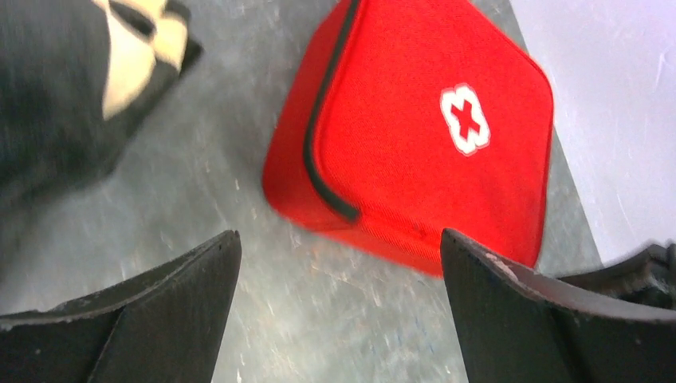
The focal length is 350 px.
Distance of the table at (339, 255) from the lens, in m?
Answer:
0.316 meters.
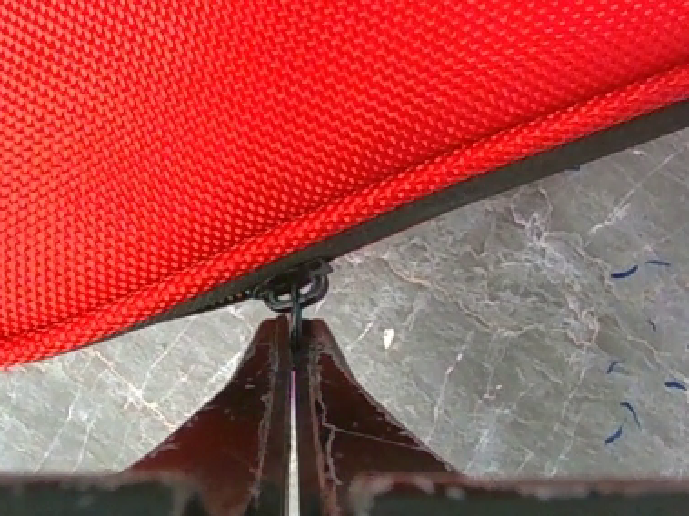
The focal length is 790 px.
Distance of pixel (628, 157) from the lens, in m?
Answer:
0.208 meters.
